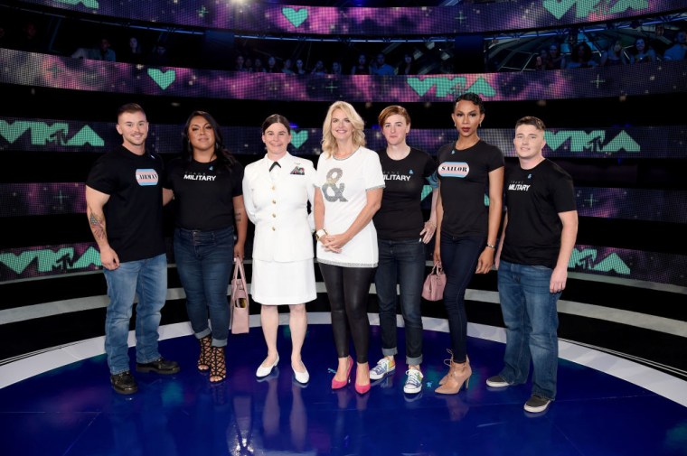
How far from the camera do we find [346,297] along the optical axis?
3.12 meters

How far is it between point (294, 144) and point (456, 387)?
705 cm

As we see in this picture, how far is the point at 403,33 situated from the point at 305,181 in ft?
23.7

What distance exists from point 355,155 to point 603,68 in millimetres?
6946

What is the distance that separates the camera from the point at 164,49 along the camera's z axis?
10.1 meters

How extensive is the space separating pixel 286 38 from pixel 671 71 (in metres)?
6.78

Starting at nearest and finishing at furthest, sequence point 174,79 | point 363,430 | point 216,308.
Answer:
point 363,430 → point 216,308 → point 174,79

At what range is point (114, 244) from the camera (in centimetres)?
315

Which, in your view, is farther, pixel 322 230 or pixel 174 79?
pixel 174 79

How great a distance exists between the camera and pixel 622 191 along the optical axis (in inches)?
316

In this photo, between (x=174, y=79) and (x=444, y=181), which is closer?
(x=444, y=181)

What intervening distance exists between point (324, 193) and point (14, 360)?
2828 millimetres

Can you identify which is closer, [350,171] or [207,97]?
[350,171]

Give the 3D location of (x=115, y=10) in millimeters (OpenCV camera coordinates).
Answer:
(-3725, -3556, 8195)

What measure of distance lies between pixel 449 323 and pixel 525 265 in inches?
24.3

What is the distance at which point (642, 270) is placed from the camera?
7512mm

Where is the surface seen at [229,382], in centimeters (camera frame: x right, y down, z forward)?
(-78, 106, 343)

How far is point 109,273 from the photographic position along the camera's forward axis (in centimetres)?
319

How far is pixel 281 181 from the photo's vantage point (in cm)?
315

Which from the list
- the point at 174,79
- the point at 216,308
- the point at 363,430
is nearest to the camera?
the point at 363,430

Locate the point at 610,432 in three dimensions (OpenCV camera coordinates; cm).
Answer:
(146, 112, 275)

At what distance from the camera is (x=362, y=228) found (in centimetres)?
301

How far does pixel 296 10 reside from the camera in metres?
9.31
